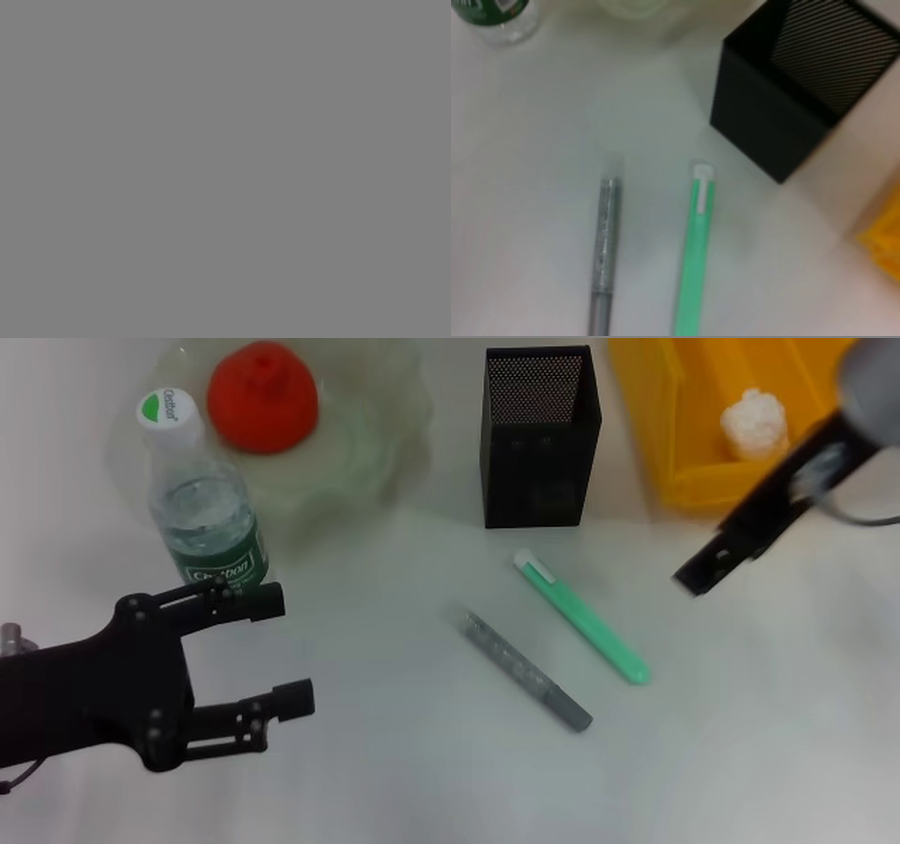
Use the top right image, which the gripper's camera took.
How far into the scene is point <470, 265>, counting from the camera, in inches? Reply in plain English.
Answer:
Point <470, 265> is at a depth of 11.5 in.
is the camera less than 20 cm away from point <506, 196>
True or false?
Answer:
false
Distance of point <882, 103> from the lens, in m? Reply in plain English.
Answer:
The estimated depth of point <882, 103> from the camera is 0.325 m.
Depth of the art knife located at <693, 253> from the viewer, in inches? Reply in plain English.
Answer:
The distance from the camera to the art knife located at <693, 253> is 11.4 in.
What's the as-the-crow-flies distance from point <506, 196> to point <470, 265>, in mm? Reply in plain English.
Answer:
The Euclidean distance from point <506, 196> to point <470, 265> measures 51 mm.
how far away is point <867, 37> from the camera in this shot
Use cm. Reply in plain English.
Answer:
The range from the camera to point <867, 37> is 21.8 cm.
